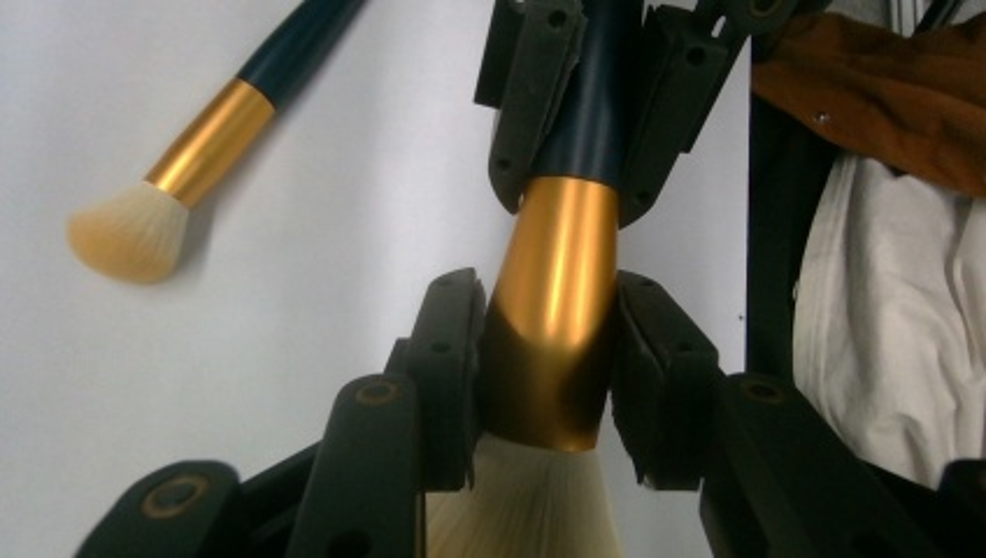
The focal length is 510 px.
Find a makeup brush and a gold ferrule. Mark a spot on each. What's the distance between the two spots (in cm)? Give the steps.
Makeup brush: at (129, 231), depth ≈ 15.0 cm
Gold ferrule: at (226, 124), depth ≈ 16.7 cm
Gap across the image ≈ 4.2 cm
Depth gap = 16.7 - 15.0 = 1.7 cm
Straight-line distance = √(gap across the image² + depth gap²) = √(4.2² + 1.7²) = 4.5 cm
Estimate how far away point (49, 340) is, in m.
0.163
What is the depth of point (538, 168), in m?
0.082
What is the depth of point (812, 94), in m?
0.332
